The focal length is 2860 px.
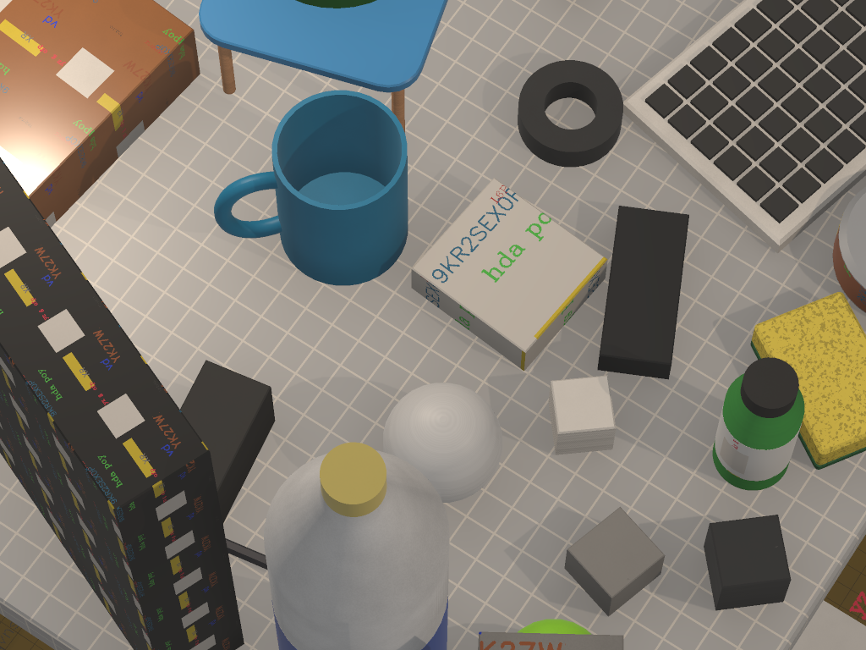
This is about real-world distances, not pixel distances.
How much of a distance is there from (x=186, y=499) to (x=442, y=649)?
18.8cm

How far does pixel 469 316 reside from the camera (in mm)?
1636

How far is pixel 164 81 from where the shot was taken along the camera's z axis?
1.69m

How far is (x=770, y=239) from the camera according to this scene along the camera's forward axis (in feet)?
5.48

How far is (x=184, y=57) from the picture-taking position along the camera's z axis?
1.69 metres

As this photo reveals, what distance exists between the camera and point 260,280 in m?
1.67

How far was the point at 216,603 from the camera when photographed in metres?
1.49

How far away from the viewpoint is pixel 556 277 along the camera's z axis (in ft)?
5.38

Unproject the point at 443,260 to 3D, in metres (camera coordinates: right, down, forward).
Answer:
(0.006, -0.037, 1.644)

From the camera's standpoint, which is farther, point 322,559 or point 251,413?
point 251,413

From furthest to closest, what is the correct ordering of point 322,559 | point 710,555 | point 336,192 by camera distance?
point 336,192 > point 710,555 > point 322,559

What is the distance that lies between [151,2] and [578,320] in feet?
1.03

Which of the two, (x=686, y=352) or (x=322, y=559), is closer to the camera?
(x=322, y=559)

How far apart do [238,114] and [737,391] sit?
36.4 centimetres

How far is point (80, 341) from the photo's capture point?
1.34 meters

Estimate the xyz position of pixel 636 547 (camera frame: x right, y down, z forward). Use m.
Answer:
(0.111, 0.121, 1.566)

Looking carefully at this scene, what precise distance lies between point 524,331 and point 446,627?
0.23 metres
